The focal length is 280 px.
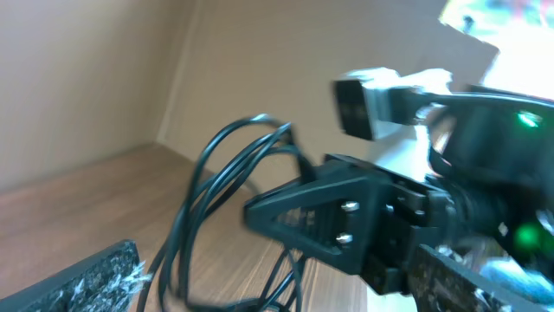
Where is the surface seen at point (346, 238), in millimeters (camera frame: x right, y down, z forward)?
(43, 50, 172)

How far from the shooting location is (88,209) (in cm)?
60.7

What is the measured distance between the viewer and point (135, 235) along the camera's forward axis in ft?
1.96

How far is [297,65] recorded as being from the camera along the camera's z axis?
0.79 meters

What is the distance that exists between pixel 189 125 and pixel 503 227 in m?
0.88

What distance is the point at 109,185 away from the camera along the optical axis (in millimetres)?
696

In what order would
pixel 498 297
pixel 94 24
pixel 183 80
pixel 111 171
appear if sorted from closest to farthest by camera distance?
pixel 498 297, pixel 94 24, pixel 111 171, pixel 183 80

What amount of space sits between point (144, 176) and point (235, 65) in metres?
0.42

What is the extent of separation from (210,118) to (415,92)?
80.1 centimetres

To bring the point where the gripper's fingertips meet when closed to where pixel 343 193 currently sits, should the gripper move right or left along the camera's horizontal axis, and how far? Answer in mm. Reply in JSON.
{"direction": "right", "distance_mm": 40}

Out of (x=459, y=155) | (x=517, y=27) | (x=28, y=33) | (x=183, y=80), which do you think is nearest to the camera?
(x=459, y=155)

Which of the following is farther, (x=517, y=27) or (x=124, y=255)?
(x=517, y=27)

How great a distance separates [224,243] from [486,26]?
2.23 metres

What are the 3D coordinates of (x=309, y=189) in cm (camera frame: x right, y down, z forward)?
(1.9, 1.9, 16.7)

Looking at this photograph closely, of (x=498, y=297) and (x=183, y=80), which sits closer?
(x=498, y=297)

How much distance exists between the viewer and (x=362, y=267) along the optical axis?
0.18m

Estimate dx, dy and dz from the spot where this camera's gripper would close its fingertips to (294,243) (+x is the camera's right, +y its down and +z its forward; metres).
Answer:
(0.011, 0.019, 0.075)

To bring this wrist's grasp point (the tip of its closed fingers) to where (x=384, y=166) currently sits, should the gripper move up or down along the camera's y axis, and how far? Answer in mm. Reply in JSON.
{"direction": "up", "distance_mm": 27}

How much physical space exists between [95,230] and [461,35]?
3.022 ft

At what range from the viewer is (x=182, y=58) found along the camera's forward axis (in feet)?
2.90

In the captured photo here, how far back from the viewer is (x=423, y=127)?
0.19 meters

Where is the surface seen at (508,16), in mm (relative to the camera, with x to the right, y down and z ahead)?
(1520, -924, 1825)

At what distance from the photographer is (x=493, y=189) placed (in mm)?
207

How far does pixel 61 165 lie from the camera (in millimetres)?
665

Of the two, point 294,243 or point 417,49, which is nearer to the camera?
point 294,243

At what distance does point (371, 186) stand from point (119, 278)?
0.444 ft

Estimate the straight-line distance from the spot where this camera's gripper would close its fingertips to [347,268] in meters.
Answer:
0.10
